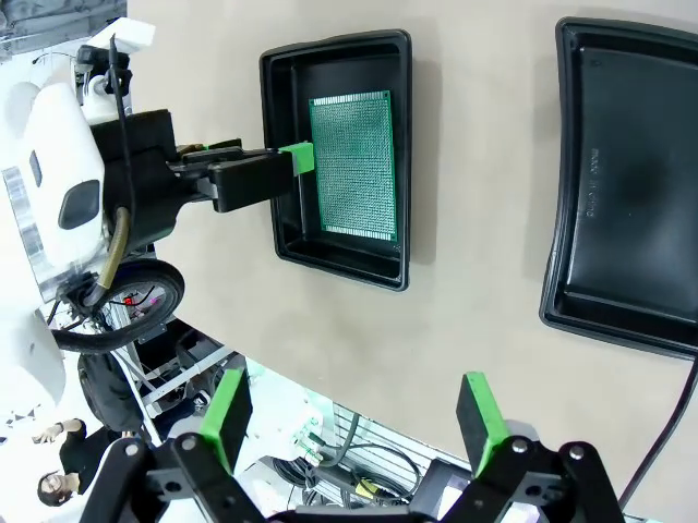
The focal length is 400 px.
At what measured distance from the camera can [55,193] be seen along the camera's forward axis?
13.7 cm

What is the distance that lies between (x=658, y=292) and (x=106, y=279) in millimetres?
331

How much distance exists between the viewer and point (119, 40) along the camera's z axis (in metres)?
0.16

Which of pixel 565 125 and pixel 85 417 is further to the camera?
pixel 85 417

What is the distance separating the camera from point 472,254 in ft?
0.92

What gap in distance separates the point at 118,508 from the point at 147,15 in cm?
58.1

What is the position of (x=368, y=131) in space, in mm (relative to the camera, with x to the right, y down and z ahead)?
(15, -109, 292)

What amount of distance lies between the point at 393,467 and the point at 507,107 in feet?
2.13

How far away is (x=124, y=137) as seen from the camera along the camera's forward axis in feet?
0.57

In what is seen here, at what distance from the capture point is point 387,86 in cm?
26.9

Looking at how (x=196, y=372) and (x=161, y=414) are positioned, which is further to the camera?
(x=161, y=414)

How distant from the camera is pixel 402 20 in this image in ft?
0.79

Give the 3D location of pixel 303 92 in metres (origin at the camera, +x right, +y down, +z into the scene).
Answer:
(-0.039, -0.155, 0.314)

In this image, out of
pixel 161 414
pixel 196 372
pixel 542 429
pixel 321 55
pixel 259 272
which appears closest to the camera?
pixel 321 55

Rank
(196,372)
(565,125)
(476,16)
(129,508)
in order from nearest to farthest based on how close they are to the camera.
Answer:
(129,508), (565,125), (476,16), (196,372)

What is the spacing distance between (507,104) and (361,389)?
12.45 inches

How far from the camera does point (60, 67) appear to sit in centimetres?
105.4

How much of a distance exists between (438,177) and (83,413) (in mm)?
3057

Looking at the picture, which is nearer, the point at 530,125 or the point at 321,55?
the point at 530,125

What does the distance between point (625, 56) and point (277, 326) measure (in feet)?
1.43

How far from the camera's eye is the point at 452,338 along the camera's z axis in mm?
318

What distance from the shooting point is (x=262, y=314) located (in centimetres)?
47.2

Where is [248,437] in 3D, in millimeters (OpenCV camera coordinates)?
(-176, 293, 630)
